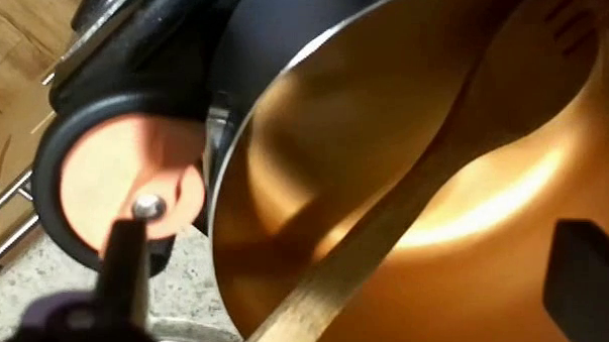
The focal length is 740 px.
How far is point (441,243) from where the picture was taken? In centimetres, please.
It's 47 cm away.

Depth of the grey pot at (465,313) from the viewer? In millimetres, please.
Maybe 422 mm.

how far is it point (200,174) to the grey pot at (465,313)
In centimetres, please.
roughly 21 cm

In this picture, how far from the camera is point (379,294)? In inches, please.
It's 17 in away.

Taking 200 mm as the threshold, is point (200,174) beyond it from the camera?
yes

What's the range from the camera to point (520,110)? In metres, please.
I'd estimate 0.40 m.

